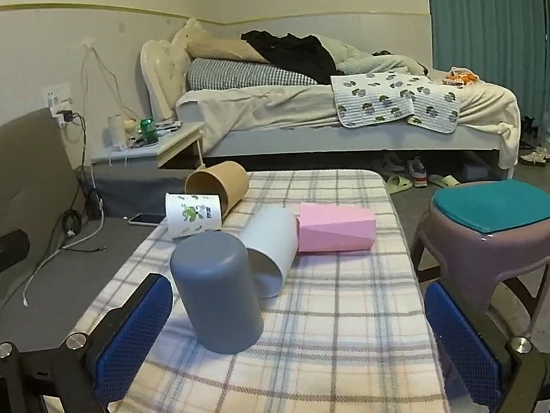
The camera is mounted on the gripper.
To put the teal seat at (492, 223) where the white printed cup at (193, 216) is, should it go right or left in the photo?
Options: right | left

left

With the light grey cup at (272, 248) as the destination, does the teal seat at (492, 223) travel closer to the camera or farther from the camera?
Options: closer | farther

closer

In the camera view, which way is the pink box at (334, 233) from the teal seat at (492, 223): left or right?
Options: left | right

left

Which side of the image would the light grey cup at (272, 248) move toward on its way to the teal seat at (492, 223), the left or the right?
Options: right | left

right

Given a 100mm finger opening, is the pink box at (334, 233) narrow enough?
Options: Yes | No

Yes

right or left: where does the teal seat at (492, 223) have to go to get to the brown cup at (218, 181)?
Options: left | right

left

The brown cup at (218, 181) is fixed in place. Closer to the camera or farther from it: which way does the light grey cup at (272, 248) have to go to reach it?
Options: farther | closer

farther

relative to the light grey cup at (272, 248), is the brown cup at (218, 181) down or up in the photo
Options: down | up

up

